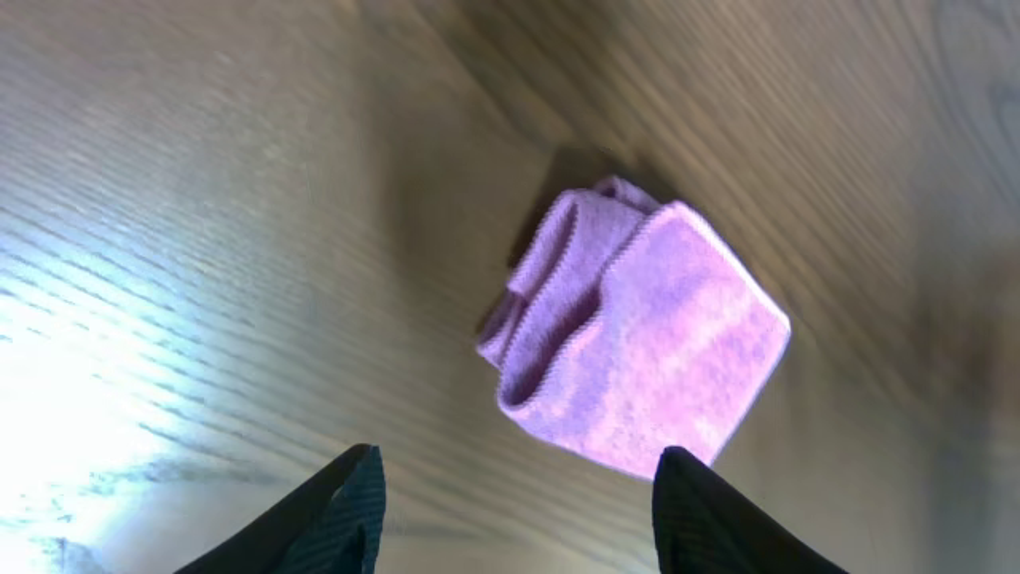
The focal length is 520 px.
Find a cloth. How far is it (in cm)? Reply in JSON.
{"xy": [635, 332], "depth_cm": 24.1}
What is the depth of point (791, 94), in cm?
30.2
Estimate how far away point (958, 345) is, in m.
0.423
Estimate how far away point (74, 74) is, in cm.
16.9
